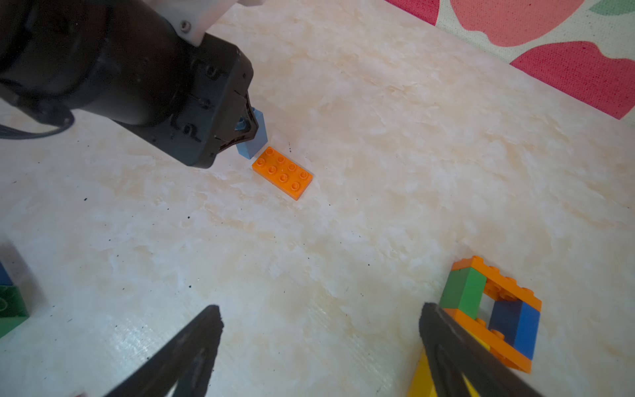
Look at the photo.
Horizontal and vertical move so the jaws point at the blue brick at pixel 514,320?

0.170 meters right and 0.093 meters down, roughly.

Are my finger tips less than 0.24 meters off from the green brick at pixel 464,288? Return a boolean.

true

Check the distance from my fingertips to the long orange lego brick at pixel 501,287.

0.201 meters, roughly.

Give the along-axis distance from the fingertip plane to the blue brick at pixel 514,320.

About 0.066 meters, forward only.

